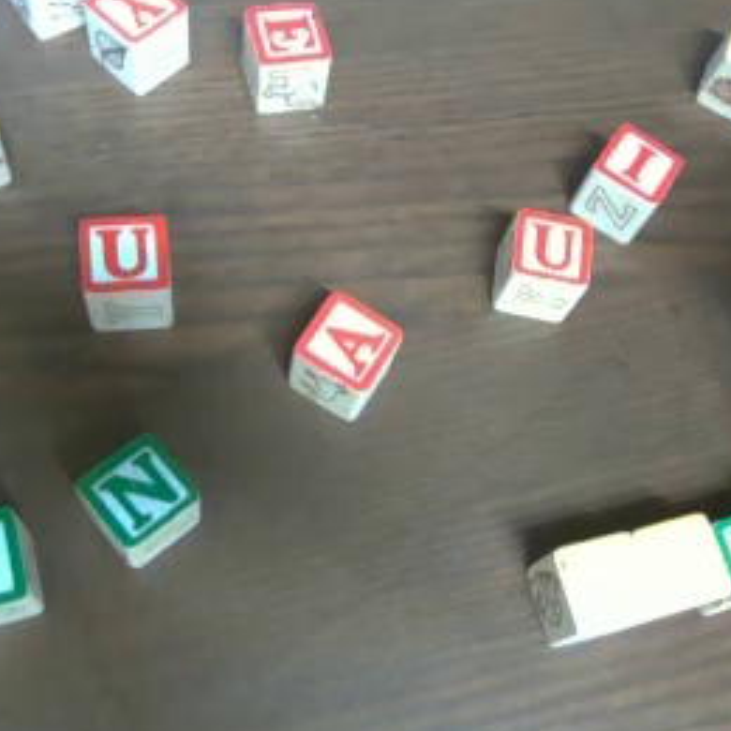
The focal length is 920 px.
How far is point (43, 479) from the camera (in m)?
0.31
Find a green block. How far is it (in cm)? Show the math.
Position in the image: (139, 490)
Edge pixels: (101, 530), (182, 469)
Apparent size = √((182 - 101)² + (530 - 469)²) = 101 px
Physical size ≈ 3.1 cm
Depth = focal length · physical size / apparent size = 920 · 3.1 / 101 = 28.2 cm
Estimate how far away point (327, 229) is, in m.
0.37
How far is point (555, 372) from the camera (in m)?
0.36
